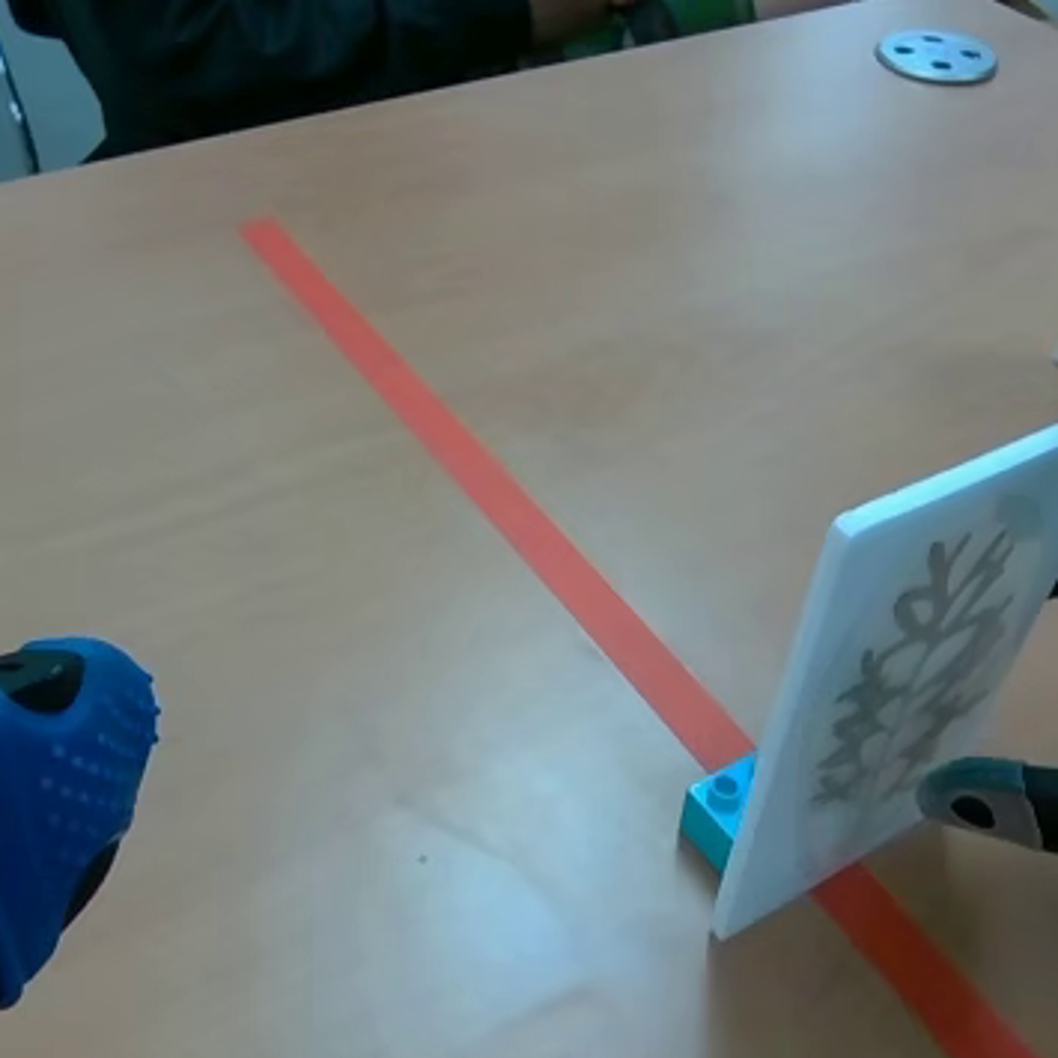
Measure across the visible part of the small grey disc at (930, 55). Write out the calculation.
Physical size ≈ 7.0 cm
Endpoints: (877, 49), (995, 64)
Size in pixels = √((995 - 877)² + (64 - 49)²) = 119 px
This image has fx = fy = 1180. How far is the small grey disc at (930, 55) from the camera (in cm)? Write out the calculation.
Distance = focal length × physical size / size in pixels = 1180 × 7.0 / 119 = 69.4 cm
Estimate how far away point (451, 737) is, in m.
0.358
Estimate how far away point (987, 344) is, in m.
0.507
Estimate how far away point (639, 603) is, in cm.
39.7
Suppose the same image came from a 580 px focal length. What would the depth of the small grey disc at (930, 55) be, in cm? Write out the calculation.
Distance = focal length × physical size / size in pixels = 580 × 7.0 / 119 = 34.1 cm
